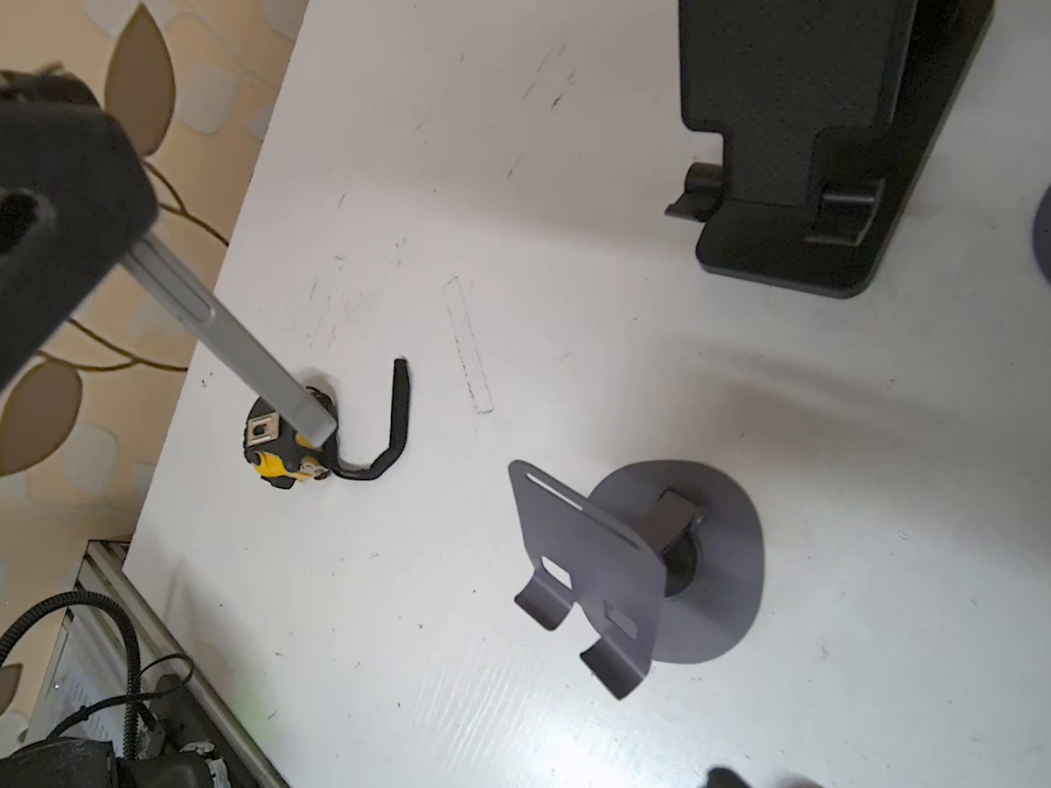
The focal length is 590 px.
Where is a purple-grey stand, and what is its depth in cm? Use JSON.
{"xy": [648, 574], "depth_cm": 16.9}
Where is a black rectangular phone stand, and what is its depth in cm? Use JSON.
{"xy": [828, 49], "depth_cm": 17.6}
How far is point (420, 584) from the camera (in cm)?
34.3
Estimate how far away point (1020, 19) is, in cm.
21.7
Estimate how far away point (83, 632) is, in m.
0.573
